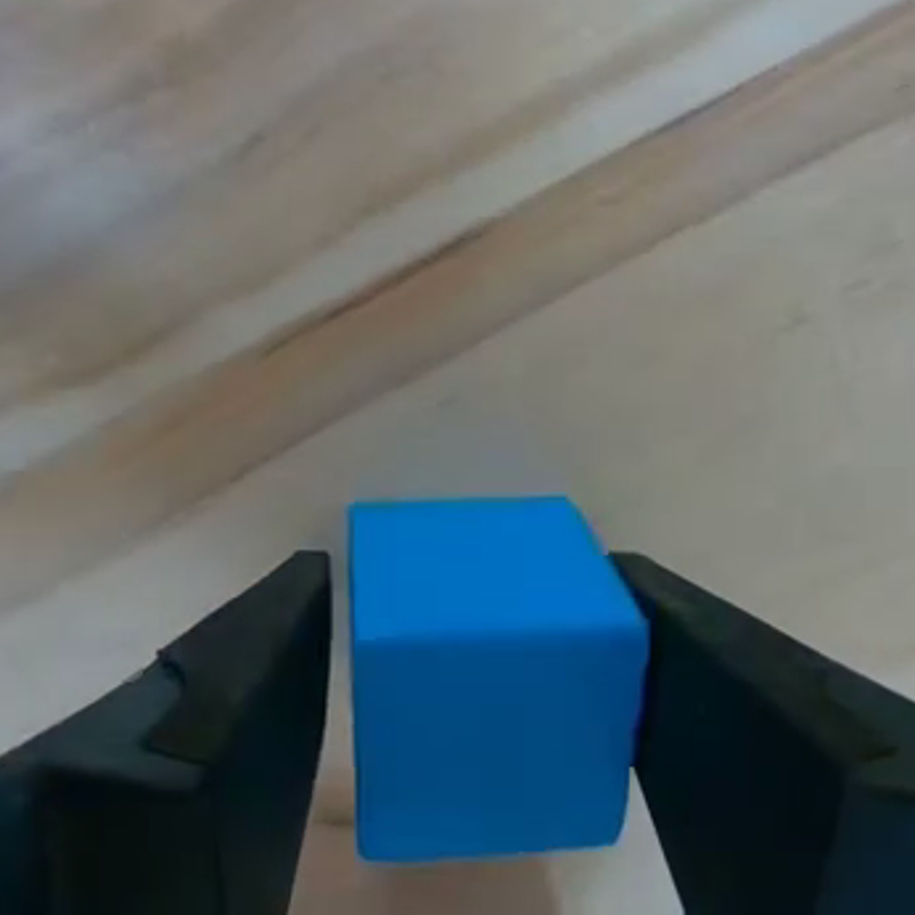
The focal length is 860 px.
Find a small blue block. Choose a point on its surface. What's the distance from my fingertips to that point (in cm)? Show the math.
Where the fingertips would meet: at (483, 597), depth ≈ 11.0 cm
Small blue block: at (498, 628), depth ≈ 8.7 cm
Ahead = object depth − fingertip depth = 8.7 − 11.0 = -2.3 cm
Right of the fingertips ≈ 0.0 cm
Down from the fingertips ≈ -0.1 cm
Total distance = √(ahead² + right² + down²) = √((-2.3)² + 0.0² + (-0.1)²) = 2.3 cm
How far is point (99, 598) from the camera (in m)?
0.125
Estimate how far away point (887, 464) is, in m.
0.124
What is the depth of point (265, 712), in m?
0.070
